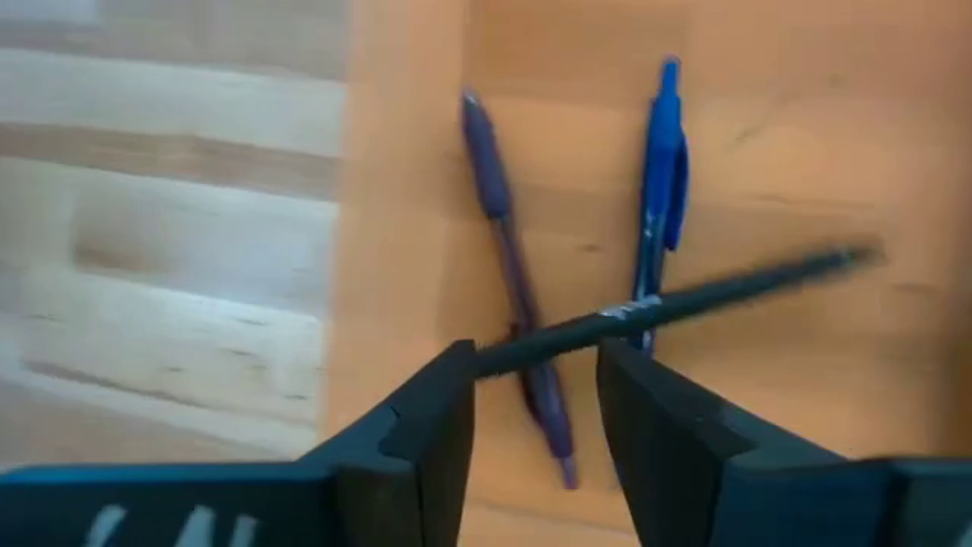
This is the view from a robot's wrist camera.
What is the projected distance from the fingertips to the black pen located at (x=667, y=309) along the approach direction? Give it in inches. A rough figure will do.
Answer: 2 in
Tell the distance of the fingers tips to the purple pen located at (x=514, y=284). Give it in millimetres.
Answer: 68 mm
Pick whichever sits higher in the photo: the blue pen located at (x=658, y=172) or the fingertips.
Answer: The blue pen located at (x=658, y=172)
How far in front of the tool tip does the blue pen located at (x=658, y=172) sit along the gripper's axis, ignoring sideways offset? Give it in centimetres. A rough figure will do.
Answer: 6 cm
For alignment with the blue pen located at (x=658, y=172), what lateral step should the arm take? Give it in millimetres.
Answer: 41 mm to the right
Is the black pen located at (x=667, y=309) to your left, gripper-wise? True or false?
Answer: False
